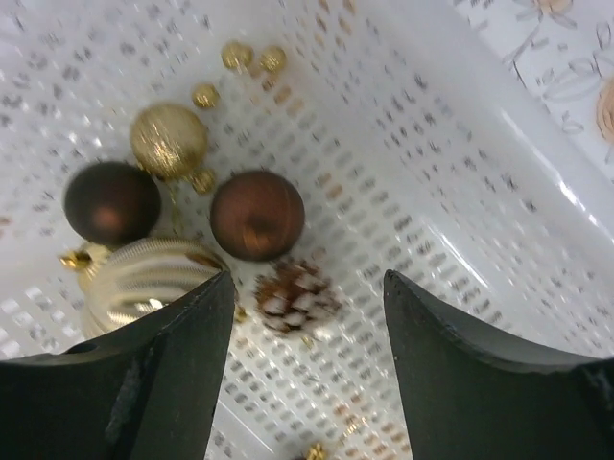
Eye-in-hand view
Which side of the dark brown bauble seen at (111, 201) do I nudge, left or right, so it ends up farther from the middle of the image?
Right

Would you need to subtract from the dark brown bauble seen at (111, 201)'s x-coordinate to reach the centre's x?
No

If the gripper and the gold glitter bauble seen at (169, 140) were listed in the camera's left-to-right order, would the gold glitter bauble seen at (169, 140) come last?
No

